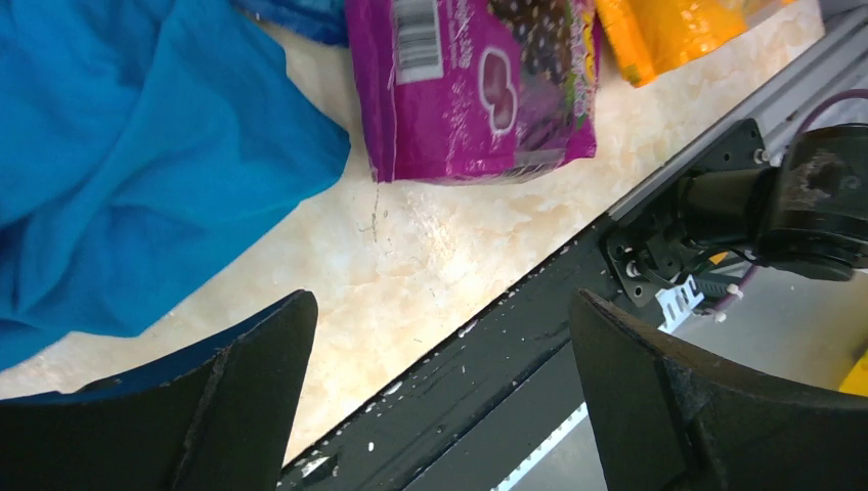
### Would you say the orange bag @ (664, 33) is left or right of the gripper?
right

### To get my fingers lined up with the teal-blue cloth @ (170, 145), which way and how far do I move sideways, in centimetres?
10.9 left

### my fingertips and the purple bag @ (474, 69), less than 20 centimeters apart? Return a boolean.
true

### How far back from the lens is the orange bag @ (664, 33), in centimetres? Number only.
26.8

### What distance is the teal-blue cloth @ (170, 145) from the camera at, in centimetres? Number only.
17.7

